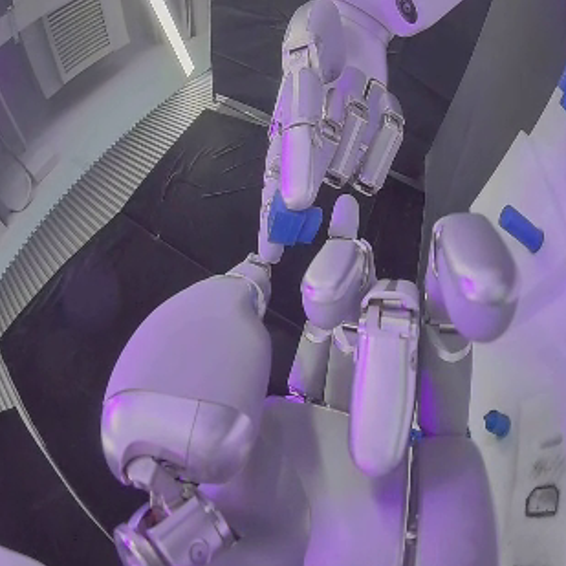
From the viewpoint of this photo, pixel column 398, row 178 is 106.9 cm away.
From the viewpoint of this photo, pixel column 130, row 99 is 141.7 cm away.
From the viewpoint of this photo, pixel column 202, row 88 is 137.8 cm away.
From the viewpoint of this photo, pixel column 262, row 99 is 108.5 cm away.
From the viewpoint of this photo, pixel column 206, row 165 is 106.4 cm away.
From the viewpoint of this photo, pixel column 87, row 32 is 108.7 cm away.
